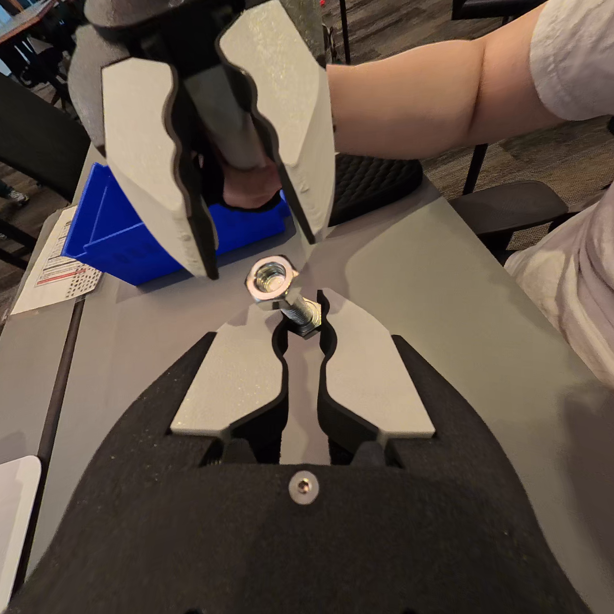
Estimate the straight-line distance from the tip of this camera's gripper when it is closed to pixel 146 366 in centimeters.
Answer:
30.4

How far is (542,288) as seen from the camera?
28.9cm

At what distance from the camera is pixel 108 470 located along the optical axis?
0.179 feet

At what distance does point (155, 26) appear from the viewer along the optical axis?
0.318 feet

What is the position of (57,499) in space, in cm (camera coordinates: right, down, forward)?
(-28.3, 21.8, 29.2)

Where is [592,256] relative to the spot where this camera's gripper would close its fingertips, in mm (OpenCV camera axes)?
(273, -40, 101)

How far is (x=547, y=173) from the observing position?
1.14 m

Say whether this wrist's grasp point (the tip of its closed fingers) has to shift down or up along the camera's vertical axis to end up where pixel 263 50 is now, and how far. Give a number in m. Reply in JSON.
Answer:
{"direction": "up", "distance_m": 0.079}

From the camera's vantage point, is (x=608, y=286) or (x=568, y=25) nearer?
(x=568, y=25)

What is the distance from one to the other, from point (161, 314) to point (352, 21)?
127.55 inches

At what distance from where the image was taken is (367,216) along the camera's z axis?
0.36 metres

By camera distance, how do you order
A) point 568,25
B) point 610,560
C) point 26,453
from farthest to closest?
point 26,453 → point 568,25 → point 610,560

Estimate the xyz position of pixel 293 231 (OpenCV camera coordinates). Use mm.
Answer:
(-20, -113, 384)

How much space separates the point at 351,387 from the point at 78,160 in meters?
1.39

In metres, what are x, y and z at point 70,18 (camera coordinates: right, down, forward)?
(-2.972, -3.622, 3.233)

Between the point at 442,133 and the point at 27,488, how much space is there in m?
0.62

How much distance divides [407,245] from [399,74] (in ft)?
0.54

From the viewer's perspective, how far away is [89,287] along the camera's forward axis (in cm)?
44.4

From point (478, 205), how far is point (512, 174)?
1.07 metres

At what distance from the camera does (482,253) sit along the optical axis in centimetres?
29.3

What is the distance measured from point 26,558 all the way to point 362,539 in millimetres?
445

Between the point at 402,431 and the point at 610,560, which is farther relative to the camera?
the point at 610,560

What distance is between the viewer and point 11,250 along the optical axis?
2.13m

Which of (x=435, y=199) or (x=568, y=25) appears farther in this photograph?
(x=435, y=199)

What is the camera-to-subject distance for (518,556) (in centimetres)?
4.3

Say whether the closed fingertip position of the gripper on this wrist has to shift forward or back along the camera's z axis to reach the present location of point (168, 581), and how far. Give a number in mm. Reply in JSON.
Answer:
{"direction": "back", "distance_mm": 106}

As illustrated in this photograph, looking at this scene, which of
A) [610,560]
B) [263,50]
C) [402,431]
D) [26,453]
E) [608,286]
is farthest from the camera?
[26,453]
